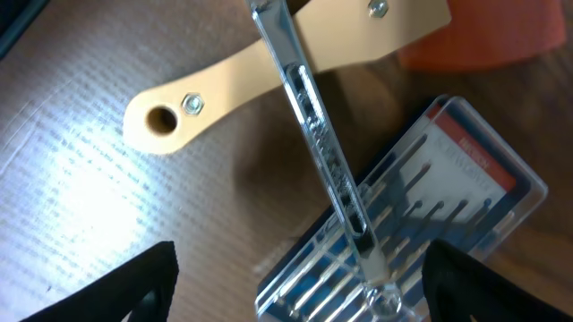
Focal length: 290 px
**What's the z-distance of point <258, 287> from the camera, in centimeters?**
14.6 centimeters

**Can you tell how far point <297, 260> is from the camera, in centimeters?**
14.0 centimeters

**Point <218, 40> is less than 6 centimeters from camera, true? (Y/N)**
N

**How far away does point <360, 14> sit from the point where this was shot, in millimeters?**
103 millimeters

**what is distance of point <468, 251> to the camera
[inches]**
5.7 inches

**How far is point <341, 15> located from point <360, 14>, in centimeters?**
0.7 centimeters

